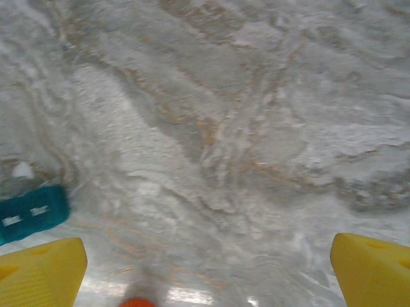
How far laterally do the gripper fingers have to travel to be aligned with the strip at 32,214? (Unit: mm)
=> 167mm to the left.
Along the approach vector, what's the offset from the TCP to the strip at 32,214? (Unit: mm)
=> 121mm.
